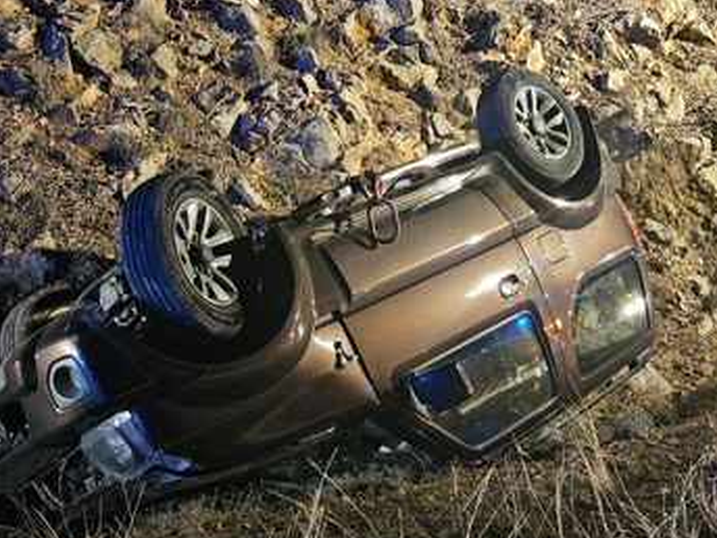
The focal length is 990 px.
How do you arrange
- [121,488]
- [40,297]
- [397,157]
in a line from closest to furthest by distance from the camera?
[121,488] < [40,297] < [397,157]

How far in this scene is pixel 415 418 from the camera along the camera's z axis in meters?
5.07

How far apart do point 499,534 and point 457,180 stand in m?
2.03

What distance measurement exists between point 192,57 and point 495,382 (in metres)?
4.31

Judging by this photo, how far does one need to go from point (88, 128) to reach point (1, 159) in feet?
2.32

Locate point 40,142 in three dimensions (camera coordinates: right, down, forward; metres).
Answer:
(-2.34, -0.93, 7.30)

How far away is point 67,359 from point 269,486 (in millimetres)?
1246

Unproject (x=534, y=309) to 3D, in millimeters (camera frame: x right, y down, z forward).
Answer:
(957, 221, 5391)

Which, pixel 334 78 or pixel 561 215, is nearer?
pixel 561 215

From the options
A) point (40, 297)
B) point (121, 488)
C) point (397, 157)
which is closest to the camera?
point (121, 488)

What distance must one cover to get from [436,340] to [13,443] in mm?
2167

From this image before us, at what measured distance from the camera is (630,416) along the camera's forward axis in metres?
6.36

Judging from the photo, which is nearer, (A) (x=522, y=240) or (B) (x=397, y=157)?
(A) (x=522, y=240)

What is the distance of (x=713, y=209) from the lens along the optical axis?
8.75 metres

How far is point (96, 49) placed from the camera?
7.88m

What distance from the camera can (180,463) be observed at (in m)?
4.74

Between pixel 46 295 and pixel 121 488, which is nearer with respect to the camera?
pixel 121 488

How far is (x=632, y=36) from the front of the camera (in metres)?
9.72

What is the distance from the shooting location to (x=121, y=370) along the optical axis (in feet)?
15.2

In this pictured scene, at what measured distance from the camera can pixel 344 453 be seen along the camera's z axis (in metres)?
5.21

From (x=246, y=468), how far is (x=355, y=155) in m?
3.66

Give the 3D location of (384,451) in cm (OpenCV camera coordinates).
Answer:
(14, 96, 523)

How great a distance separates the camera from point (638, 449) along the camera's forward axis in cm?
578
